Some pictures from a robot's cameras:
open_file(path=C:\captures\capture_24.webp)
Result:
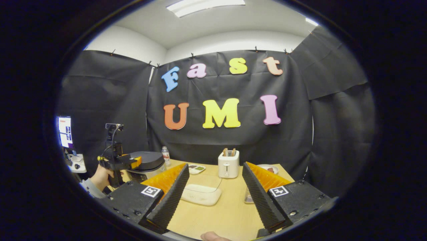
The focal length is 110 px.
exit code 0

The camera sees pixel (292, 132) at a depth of 0.81 m.
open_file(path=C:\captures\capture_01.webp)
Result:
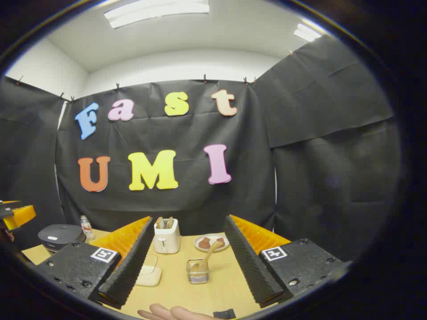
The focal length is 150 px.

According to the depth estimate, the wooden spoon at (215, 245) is 0.44 m from the camera.
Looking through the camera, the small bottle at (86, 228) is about 0.50 m away.
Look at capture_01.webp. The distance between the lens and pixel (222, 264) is 0.48 m.
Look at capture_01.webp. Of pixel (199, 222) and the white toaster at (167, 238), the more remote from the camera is pixel (199, 222).
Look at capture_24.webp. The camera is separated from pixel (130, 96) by 0.91 m.
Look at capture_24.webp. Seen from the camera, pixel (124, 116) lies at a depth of 0.87 m.
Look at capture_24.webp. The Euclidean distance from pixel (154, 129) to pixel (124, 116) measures 0.40 m.
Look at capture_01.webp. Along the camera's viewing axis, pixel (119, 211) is 0.81 m out.
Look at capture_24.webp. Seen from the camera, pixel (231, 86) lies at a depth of 1.02 m.
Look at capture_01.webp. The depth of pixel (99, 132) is 0.88 m.
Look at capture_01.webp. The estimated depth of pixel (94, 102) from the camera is 0.90 m.
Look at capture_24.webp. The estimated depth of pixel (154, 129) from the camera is 1.11 m.
